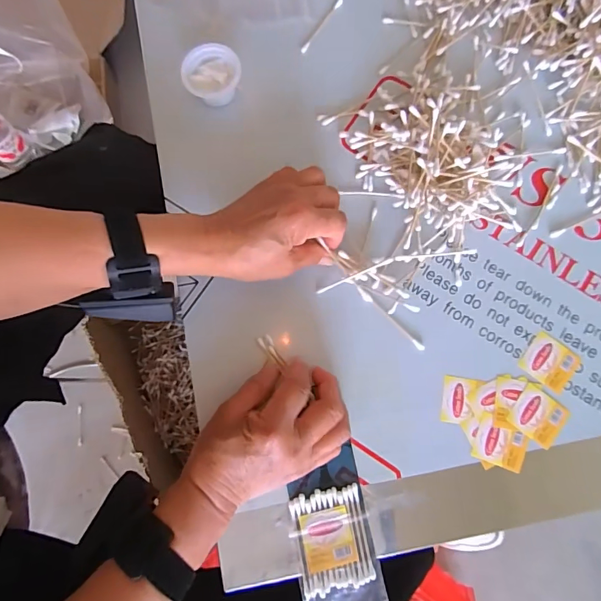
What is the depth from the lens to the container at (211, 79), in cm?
41.2
